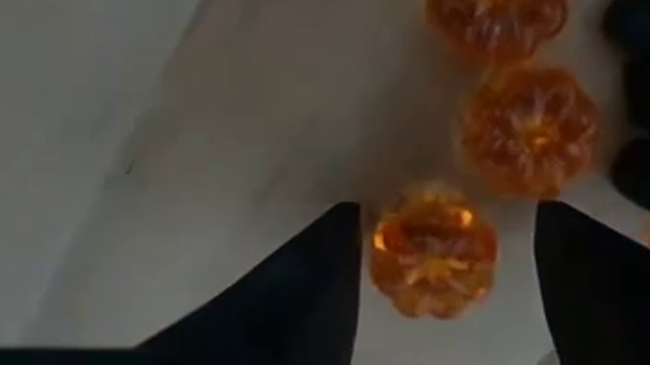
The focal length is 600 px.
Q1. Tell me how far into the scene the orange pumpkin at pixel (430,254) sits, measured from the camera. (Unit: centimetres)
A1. Depth: 10.3 centimetres.

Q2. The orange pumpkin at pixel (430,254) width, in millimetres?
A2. Maybe 22 millimetres.

